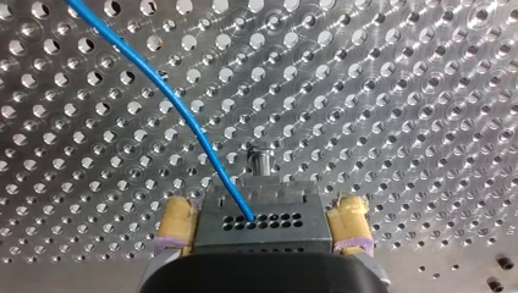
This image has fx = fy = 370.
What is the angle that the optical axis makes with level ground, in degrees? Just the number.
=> 61
